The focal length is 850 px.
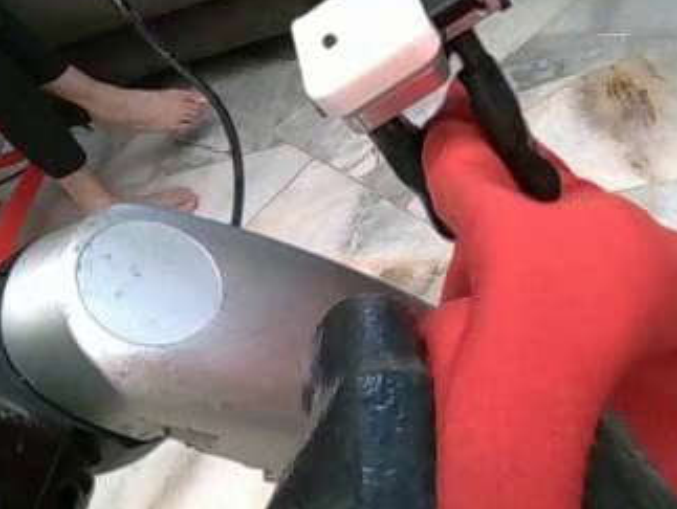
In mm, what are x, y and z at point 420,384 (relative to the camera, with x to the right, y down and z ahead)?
(7, 10, 68)

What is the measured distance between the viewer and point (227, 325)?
300 mm

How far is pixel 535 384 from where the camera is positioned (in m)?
0.06

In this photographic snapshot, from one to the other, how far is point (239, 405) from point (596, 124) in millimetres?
981

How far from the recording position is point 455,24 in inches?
11.23

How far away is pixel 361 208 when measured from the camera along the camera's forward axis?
4.281 ft

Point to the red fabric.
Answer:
(659,405)

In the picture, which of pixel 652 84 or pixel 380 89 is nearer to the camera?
pixel 380 89

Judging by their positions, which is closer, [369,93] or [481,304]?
[481,304]

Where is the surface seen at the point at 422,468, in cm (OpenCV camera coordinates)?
(0.6, 1.6, 6.2)

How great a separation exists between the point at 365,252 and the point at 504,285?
116.1cm

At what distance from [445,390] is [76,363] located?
0.24 metres

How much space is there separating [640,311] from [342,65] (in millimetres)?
231

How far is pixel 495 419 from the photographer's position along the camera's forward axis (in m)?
0.06

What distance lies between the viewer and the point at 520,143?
1.020ft

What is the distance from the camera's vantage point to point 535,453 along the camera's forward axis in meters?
0.06

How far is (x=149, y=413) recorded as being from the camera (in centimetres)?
29.5

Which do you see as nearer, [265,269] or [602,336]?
[602,336]
